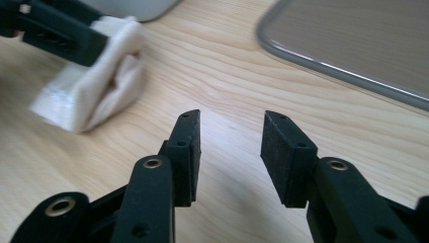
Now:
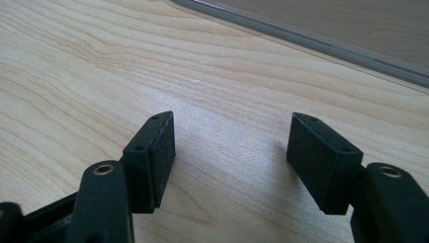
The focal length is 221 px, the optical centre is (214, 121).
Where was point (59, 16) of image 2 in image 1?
[173, 62]
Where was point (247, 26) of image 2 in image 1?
[343, 79]
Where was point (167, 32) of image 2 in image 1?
[268, 82]
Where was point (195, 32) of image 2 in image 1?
[294, 83]
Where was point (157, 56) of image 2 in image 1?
[263, 104]
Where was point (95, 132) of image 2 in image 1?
[219, 171]
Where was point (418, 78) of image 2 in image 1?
out of view
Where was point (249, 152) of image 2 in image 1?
hidden
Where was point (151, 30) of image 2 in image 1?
[254, 79]
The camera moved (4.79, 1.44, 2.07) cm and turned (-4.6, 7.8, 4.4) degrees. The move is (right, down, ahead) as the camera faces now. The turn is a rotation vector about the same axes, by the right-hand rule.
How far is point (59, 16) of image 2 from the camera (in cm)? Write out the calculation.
In image 1: (173, 62)
Lens distortion: small
Without the rotation = (173, 62) rotated by (4.6, -7.8, -4.4) degrees = (134, 45)
Parallax in x = 134 - 59 = 75 px
Pixels from centre = 134 - 214 = -80 px
Depth = (focal length * move right - pixels from centre * move ahead) / parallax = (221 * 4.79 - (-80) * 2.07) / 75 = (1058.59 - (-165.6)) / 75 = 1224.19 / 75 = 16.3 cm
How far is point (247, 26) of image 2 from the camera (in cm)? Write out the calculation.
In image 1: (343, 79)
Lens distortion: small
Without the rotation = (343, 79) rotated by (4.6, -7.8, -4.4) degrees = (303, 55)
Parallax in x = 303 - 247 = 56 px
Pixels from centre = 303 - 214 = 89 px
Depth = (focal length * move right - pixels from centre * move ahead) / parallax = (221 * 4.79 - 89 * 2.07) / 56 = (1058.59 - 184.23) / 56 = 874.36 / 56 = 15.6 cm
